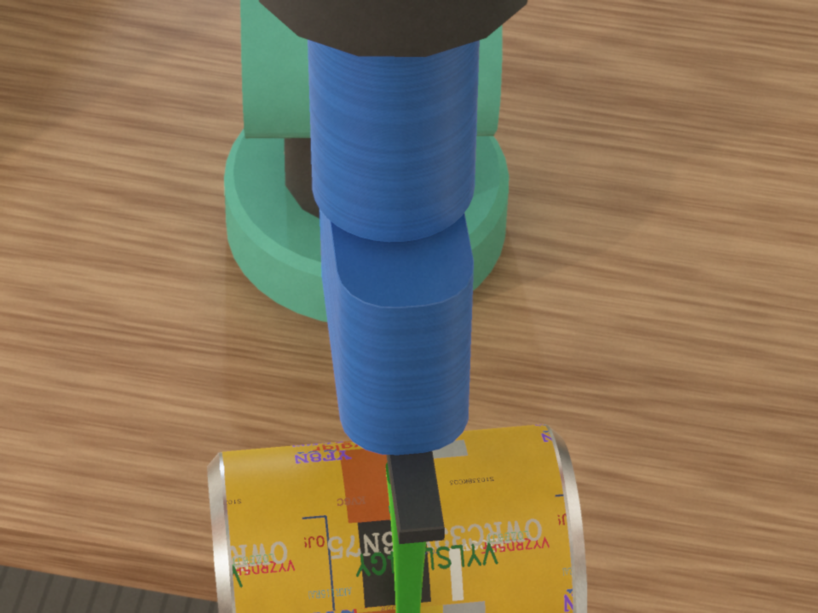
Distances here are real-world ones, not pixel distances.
Please give distance of the spot at x=257, y=283 from the spot at x=217, y=191.
Answer:
63 millimeters
Please give distance of the spot at x=817, y=7 from the spot at x=487, y=263.
Answer:
238 millimeters
Please give distance of the spot at x=535, y=495 from the spot at x=586, y=498.
Answer:
238 millimeters
Depth to the spot at x=586, y=498, please.
Answer:
It's about 990 millimeters away.
